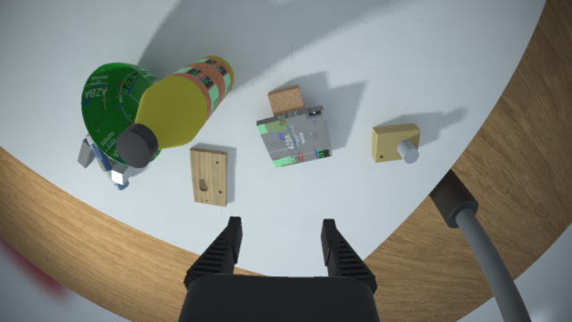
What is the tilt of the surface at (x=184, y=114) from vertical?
25 degrees.
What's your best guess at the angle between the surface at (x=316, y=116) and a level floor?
13 degrees.
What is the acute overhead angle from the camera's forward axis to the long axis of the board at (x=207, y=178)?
7 degrees.
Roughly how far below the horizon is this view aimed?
58 degrees.
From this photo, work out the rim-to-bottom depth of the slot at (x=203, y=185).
0.006 m.
